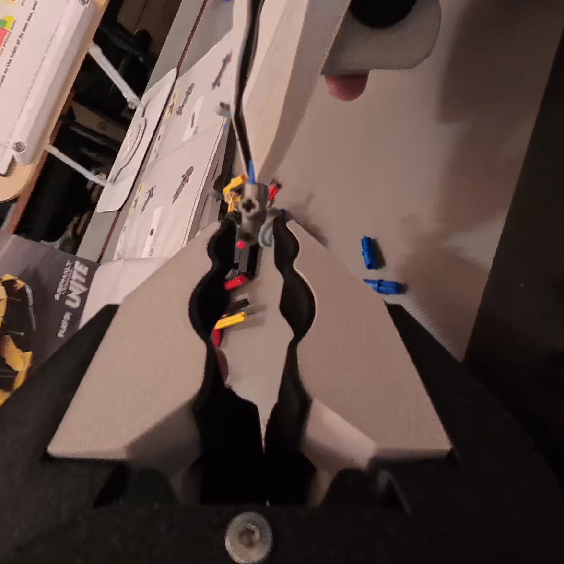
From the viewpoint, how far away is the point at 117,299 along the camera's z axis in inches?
14.67

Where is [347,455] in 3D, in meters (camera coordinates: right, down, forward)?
(0.011, 0.029, 0.068)

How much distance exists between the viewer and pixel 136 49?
141.1cm

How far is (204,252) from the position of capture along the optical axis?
4.38 inches

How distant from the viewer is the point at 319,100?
24.1cm

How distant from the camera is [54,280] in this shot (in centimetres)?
44.6

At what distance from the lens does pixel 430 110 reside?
0.568ft

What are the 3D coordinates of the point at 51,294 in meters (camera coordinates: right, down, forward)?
(-0.277, 0.015, 0.442)

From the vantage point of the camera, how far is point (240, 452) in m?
0.173

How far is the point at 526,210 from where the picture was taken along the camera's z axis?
4.46 inches

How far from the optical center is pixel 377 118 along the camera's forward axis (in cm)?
19.7

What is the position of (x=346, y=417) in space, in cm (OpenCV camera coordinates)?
(1.1, 2.4, 7.0)
